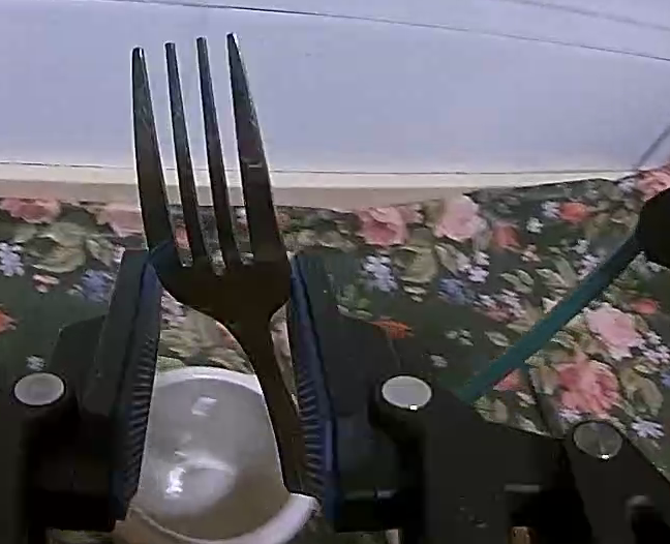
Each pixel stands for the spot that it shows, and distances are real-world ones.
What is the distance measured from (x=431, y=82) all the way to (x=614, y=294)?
0.266m

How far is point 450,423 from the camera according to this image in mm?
82

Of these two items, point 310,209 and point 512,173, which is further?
point 512,173

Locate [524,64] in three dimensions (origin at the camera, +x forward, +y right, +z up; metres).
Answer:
(0.448, 0.147, 0.148)

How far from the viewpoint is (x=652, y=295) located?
532mm

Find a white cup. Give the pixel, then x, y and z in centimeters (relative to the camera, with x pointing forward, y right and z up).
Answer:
(209, 488), at (30.1, -5.7, -11.0)

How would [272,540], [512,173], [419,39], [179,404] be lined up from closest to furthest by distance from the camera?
[272,540] → [179,404] → [419,39] → [512,173]

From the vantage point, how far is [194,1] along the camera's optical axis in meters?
0.334

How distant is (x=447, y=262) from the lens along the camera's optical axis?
505mm

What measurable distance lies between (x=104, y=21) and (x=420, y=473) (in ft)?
1.094

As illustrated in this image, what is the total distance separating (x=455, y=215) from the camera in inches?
20.46

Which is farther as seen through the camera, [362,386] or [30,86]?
[30,86]

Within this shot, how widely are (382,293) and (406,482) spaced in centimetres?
39.3

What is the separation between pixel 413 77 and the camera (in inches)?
16.79

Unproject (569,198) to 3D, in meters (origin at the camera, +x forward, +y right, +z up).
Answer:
(0.517, 0.201, 0.054)

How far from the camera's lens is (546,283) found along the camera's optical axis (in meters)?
0.527

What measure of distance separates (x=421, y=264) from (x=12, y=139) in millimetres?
313

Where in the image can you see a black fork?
[214, 201]

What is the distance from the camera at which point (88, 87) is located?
35.9 centimetres
